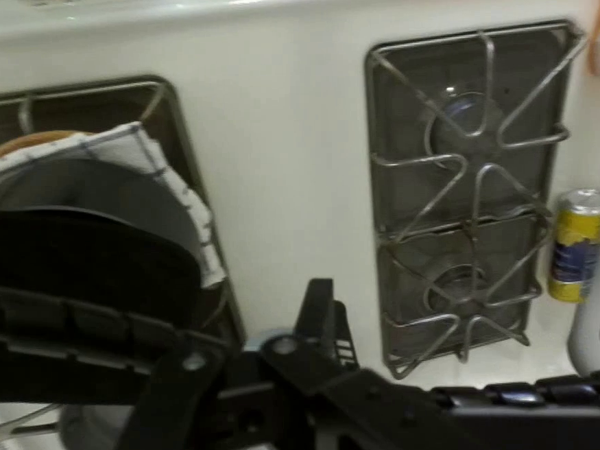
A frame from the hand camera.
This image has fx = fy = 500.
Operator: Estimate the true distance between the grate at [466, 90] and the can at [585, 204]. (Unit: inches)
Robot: Approximately 8.0 in.
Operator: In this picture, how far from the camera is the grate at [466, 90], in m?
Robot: It's about 0.502 m away.
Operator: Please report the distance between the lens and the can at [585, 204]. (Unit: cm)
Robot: The camera is 58.5 cm from the can at [585, 204].
